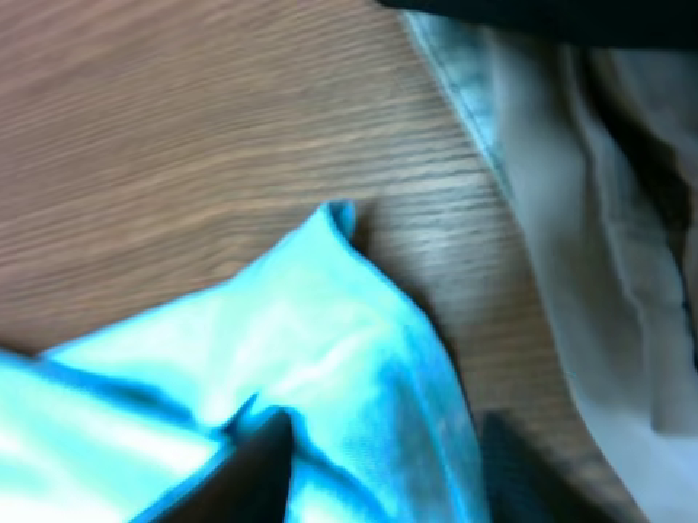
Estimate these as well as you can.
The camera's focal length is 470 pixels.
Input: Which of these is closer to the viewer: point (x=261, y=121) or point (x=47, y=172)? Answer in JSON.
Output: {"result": "point (x=261, y=121)"}
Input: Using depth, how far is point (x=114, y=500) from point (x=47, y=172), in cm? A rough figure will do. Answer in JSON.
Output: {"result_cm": 14}
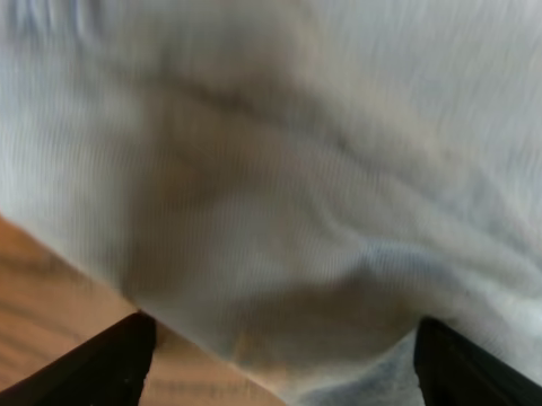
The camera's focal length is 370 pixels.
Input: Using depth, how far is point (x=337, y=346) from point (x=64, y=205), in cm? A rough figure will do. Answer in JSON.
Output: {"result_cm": 8}
